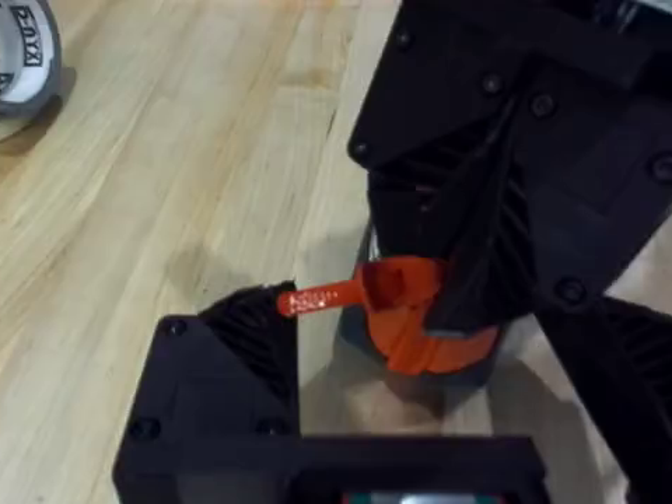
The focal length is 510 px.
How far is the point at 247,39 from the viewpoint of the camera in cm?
40.4

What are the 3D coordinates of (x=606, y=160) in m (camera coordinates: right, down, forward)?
(0.061, -0.021, 0.120)

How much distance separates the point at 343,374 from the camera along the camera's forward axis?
261 mm

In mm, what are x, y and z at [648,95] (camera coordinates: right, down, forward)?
(66, -33, 113)

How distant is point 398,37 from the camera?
14.6 cm

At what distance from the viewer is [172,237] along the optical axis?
304 mm

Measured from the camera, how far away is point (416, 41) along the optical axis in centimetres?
14.4

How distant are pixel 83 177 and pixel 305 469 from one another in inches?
11.53

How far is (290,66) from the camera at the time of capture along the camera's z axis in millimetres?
388

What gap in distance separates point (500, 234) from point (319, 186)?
19.1 centimetres

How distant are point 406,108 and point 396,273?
5.7 cm

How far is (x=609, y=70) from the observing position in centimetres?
10.6

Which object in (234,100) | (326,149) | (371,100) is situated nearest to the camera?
(371,100)

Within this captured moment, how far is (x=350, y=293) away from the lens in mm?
174

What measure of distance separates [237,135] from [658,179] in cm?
27.9

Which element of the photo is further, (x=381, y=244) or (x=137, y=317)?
(x=137, y=317)

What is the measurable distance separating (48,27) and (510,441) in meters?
0.38

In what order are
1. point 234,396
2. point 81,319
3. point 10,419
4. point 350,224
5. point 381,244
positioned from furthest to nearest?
point 350,224
point 81,319
point 10,419
point 381,244
point 234,396

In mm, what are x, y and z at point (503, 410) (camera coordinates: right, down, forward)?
(81, 77, 253)

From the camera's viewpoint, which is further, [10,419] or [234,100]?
[234,100]

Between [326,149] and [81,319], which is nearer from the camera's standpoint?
[81,319]

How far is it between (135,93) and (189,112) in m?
0.05

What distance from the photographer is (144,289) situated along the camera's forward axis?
0.935ft
